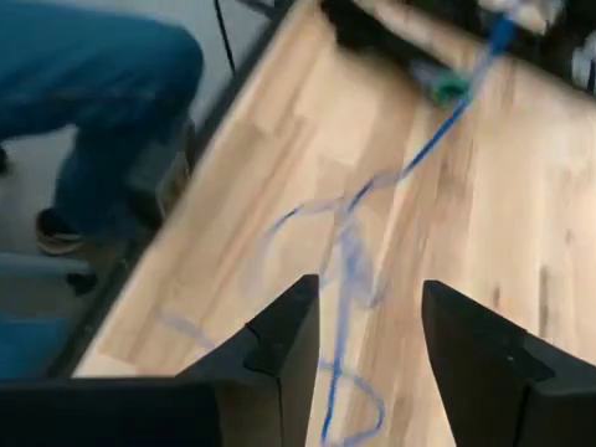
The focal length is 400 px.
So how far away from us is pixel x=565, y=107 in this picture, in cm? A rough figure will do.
54 cm
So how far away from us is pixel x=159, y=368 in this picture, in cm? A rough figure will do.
30 cm
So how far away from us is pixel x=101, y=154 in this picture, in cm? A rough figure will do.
71 cm
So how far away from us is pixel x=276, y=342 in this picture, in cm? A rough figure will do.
7 cm
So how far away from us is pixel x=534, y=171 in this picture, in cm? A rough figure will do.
47 cm
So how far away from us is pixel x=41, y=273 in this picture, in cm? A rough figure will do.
92 cm
